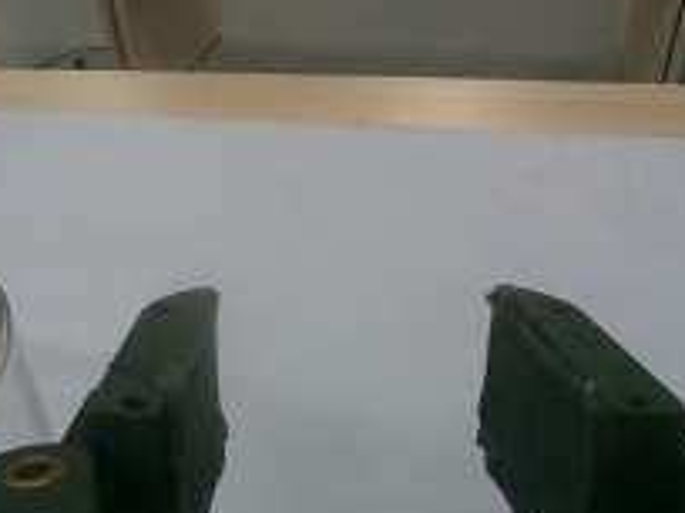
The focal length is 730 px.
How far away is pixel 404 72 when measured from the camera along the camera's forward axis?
2.01 metres

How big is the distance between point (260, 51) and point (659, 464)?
7.226ft

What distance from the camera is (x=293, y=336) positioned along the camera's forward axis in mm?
236

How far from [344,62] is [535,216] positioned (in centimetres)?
187.2

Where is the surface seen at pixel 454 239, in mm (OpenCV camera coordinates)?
(41, -6, 275)

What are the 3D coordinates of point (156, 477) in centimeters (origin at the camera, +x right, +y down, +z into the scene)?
(-1.9, 2.3, 7.3)

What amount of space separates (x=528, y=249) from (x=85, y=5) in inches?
104.68

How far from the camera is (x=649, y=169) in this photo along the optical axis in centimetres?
30.8

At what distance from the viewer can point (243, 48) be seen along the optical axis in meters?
2.20

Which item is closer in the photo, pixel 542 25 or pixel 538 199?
pixel 538 199

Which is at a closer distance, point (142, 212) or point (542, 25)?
point (142, 212)

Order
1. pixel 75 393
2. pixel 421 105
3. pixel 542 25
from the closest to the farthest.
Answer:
pixel 75 393, pixel 421 105, pixel 542 25

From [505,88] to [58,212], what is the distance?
24.9 centimetres

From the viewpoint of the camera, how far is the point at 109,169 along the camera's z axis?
32.9 centimetres

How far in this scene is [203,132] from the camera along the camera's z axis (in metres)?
0.35

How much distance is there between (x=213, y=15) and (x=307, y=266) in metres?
2.09

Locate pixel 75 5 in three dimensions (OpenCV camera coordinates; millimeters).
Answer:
(-953, -896, 2580)

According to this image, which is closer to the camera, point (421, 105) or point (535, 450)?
point (535, 450)

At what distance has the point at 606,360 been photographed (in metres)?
0.08

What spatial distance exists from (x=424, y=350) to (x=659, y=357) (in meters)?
0.07

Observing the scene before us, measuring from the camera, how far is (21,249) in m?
0.28

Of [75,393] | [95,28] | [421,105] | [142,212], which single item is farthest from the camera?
[95,28]

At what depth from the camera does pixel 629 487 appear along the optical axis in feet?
0.24
